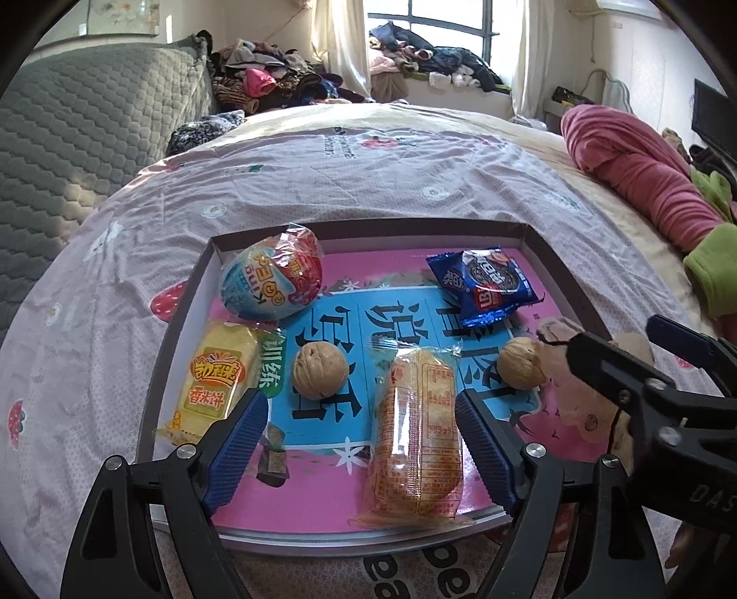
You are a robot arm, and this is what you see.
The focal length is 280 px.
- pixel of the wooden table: not in the image
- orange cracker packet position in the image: (416, 438)
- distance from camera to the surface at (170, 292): 21.8 centimeters
